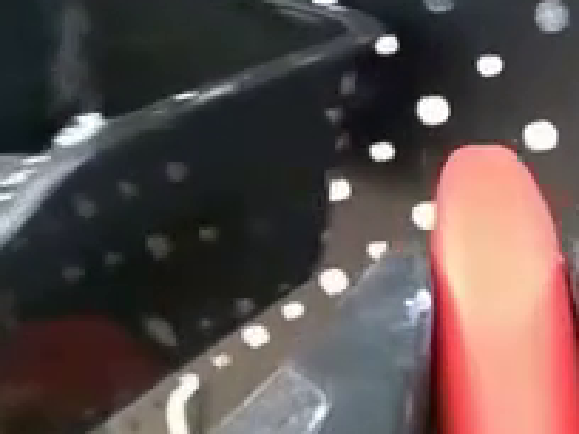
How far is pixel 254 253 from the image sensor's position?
17.7 centimetres

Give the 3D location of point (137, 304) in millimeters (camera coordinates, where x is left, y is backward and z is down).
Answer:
(23, -156, 14)

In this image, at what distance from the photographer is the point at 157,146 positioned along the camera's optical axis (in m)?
0.14

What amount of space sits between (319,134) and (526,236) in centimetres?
8.3

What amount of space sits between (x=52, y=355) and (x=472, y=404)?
0.08m

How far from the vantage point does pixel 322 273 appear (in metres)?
0.24

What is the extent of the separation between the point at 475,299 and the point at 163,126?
0.07 metres

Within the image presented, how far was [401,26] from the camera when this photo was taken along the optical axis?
0.20 metres

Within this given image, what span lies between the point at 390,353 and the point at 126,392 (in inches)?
3.72

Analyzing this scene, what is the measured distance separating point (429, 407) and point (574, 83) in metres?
0.11

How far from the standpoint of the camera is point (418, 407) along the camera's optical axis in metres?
0.07

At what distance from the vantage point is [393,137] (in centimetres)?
21.0

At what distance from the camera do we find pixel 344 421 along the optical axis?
0.217ft

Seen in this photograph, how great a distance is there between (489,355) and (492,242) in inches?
0.69

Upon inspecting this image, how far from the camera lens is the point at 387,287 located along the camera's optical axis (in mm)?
90

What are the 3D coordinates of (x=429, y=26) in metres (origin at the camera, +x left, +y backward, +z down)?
(-0.030, -0.194, -0.041)

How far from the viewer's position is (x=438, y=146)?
20.4 cm

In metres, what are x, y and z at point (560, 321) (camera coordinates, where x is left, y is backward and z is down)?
(-0.027, -0.091, 0.010)
